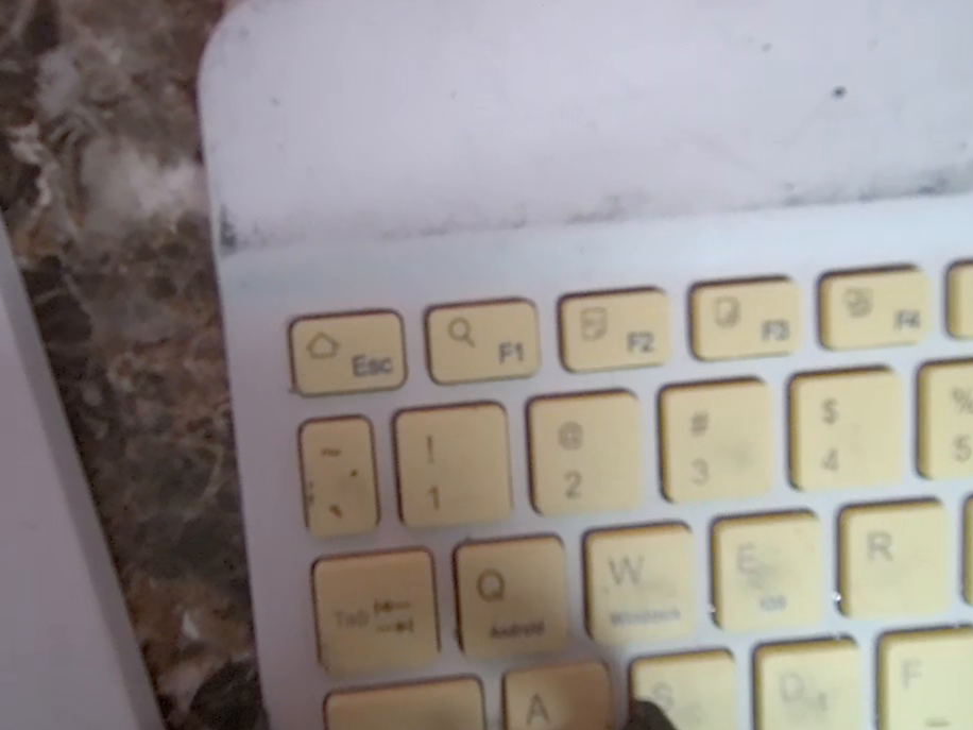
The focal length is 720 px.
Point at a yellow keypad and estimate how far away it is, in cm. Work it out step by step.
Position in the image: (746, 315)
Edges: (691, 323), (801, 315)
Size in the image = sqrt((801 - 691)**2 + (323 - 315)**2) = 110 px
Real size ~ 1.4 cm
Distance from the camera = focal length * real size / size in the image = 720 * 1.4 / 110 = 9.2 cm
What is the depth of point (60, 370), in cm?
8.9
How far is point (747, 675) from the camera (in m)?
0.091
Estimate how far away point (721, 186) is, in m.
0.087
